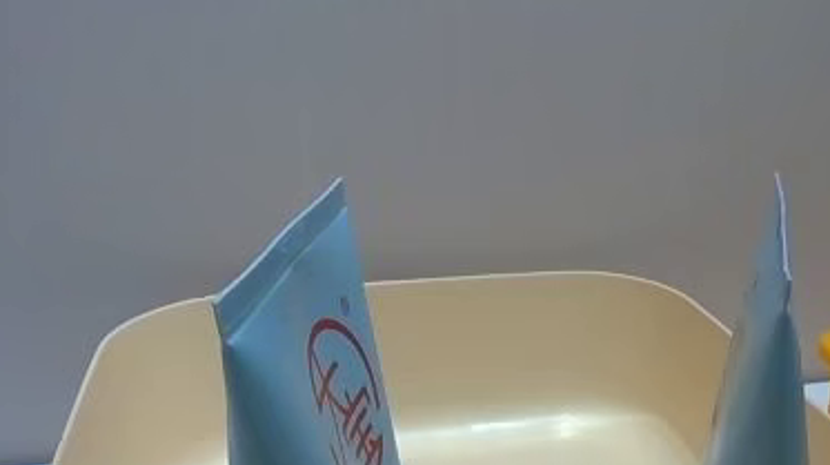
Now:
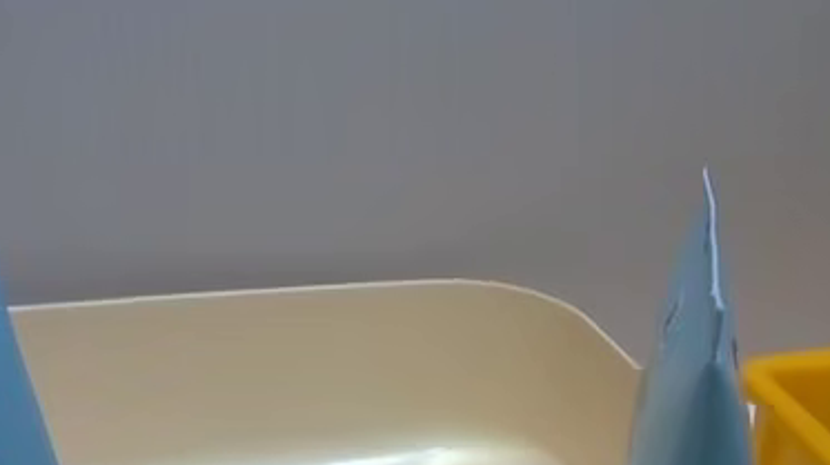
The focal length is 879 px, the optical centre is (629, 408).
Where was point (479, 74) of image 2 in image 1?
[600, 101]
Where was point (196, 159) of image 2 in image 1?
[380, 175]
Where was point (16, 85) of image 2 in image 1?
[255, 122]
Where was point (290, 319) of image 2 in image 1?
[449, 303]
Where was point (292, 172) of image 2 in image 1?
[452, 184]
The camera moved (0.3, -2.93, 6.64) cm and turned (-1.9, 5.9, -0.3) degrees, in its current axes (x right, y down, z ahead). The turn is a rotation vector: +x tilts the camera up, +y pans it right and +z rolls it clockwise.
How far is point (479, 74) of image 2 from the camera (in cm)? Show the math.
Match in image 1: (600, 101)
Lens distortion: small
Without the rotation = (600, 101) rotated by (1.9, -5.9, 0.3) degrees = (510, 65)
Shift in x = 510 - 479 = 31 px
Pixels from centre = 510 - 629 = -119 px
Depth = (focal length * move right - pixels from centre * move ahead) / shift = (879 * 0.3 - (-119) * 6.64) / 31 = (263.7 - (-790.16)) / 31 = 1053.86 / 31 = 34.0 cm
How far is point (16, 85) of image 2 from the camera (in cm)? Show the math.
Match in image 1: (255, 122)
Lens distortion: too large to triangulate
Depth by eye: about 27.6 cm
